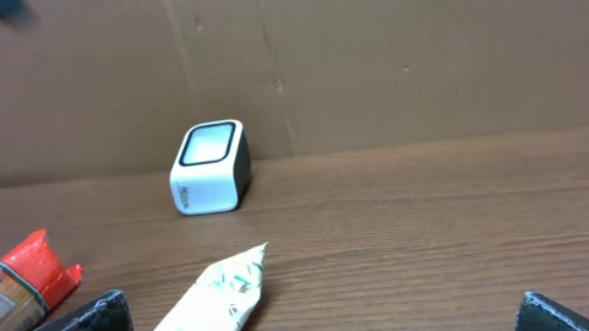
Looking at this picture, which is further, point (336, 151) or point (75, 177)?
point (75, 177)

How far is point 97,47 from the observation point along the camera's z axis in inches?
25.68

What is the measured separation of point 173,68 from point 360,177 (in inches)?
13.48

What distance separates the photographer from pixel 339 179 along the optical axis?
547 mm

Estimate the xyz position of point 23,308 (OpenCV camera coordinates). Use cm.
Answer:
(-25.6, 13.6, 39.2)

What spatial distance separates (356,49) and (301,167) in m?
0.191

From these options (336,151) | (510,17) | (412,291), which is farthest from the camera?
(336,151)

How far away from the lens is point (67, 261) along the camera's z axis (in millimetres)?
508

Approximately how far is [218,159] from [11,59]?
1.465 ft

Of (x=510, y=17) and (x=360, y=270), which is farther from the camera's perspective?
(x=510, y=17)

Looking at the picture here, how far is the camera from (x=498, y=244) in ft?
1.183

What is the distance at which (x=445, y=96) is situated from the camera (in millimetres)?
564

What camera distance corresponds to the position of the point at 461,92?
557 mm

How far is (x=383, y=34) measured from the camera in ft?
1.793

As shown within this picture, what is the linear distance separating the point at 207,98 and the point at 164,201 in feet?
0.577

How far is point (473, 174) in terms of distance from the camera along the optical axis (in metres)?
0.480

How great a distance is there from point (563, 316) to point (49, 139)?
850 mm

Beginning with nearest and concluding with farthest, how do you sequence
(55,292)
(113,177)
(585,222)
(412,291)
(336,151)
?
1. (412,291)
2. (585,222)
3. (55,292)
4. (336,151)
5. (113,177)

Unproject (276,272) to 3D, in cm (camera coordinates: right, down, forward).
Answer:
(-1.8, 10.7, 39.9)

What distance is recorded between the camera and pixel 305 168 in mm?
604

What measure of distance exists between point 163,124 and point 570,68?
62.3cm

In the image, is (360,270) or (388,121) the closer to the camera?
(360,270)

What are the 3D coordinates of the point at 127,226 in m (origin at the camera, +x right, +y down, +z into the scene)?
(-0.227, 0.083, 0.558)
